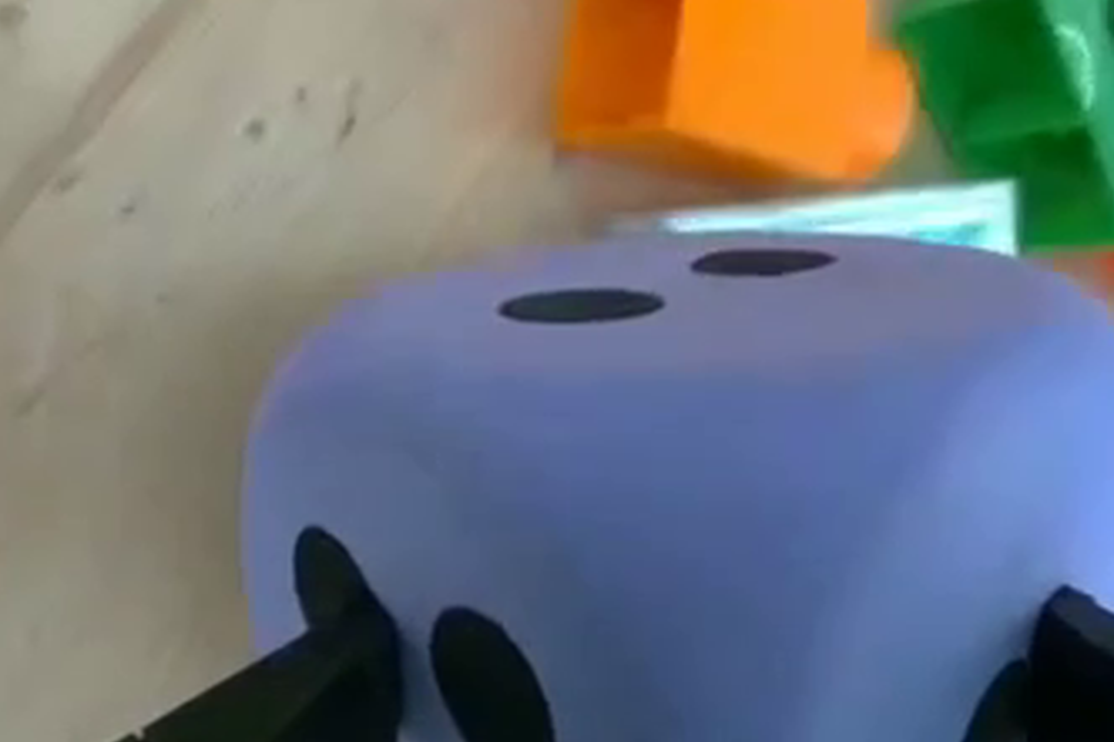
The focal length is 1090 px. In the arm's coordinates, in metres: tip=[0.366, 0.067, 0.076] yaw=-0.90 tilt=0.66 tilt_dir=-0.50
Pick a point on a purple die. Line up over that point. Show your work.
Purple die: pixel (713, 475)
Spot straight below the gripper: (707, 637)
Error right in the image ≈ -0.018 m
Error up in the image ≈ 0.021 m
Image right, in the arm's axes = (cos(yaw), sin(yaw)) = (cos(-0.90), sin(-0.90)) = (0.622, -0.783)
Image up, in the arm's axes = (-sin(yaw), cos(yaw)) = (0.783, 0.622)
Move = error right · image right + error up · image up = -0.018 · (0.622, -0.783) + 0.021 · (0.783, 0.622) = (0.005, 0.027) m
Target = tip + move = (0.366, 0.067) + (0.005, 0.027) = (0.371, 0.094) m
Length of the move = √(0.005² + 0.027²) = 0.027 m
Lined up before moving (within 0.02 m)? 0.027 ≥ 0.02, so no
